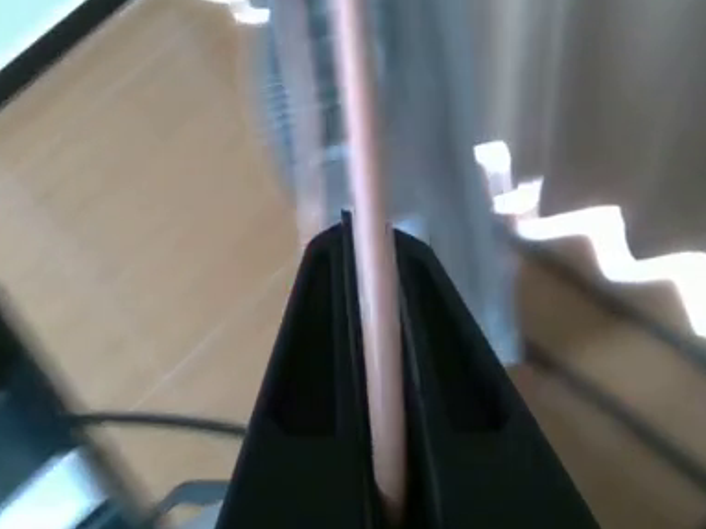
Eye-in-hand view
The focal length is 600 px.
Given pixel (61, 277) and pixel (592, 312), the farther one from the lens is pixel (61, 277).
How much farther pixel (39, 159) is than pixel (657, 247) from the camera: 1.7 ft.
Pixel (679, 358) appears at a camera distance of 3.2 ft.
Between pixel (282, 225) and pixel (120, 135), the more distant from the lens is pixel (120, 135).
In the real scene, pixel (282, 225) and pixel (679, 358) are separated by 2.5 ft, point to point.
